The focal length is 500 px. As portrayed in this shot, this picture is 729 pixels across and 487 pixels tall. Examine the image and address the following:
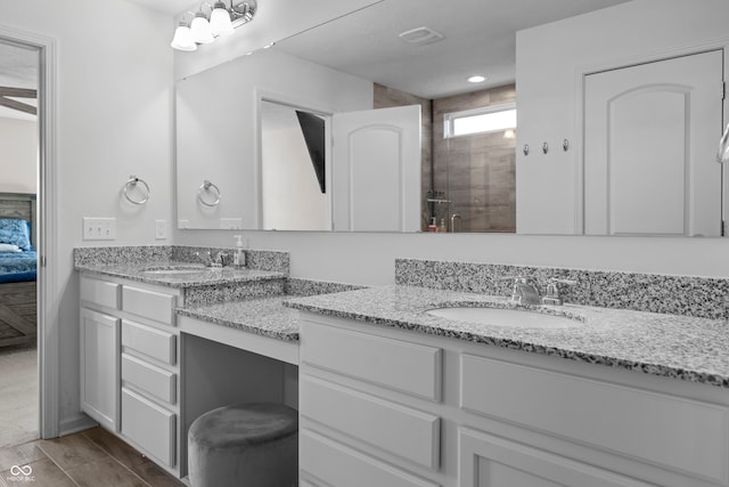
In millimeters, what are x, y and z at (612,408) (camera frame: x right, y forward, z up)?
(443, 885, -295)

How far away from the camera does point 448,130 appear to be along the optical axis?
5.70 ft

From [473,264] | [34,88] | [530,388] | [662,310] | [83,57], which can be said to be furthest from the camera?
[34,88]

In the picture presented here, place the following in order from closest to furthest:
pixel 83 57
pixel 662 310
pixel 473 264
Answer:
pixel 662 310 → pixel 473 264 → pixel 83 57

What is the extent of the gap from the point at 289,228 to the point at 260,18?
3.50 ft

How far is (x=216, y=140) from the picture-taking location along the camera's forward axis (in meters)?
2.70

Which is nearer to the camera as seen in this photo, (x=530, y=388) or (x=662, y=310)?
(x=530, y=388)

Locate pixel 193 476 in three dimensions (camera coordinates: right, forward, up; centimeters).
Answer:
(-59, 171, -80)

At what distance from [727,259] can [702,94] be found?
43cm

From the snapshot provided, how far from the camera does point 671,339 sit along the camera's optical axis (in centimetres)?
102

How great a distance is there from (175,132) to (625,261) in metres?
2.56

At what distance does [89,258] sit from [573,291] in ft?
7.88

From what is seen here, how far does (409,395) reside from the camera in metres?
1.19

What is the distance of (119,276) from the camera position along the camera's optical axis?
2260mm

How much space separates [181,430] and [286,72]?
63.3 inches

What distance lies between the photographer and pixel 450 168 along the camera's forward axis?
5.68 ft

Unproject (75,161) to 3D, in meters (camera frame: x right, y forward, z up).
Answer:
(-1.52, 2.60, 0.43)

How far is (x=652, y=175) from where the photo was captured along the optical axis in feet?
4.42

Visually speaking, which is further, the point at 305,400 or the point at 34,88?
the point at 34,88

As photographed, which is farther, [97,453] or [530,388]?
[97,453]

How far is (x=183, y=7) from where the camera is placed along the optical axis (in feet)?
9.33

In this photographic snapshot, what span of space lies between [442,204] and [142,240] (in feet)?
6.34

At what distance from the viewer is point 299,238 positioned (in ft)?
7.63
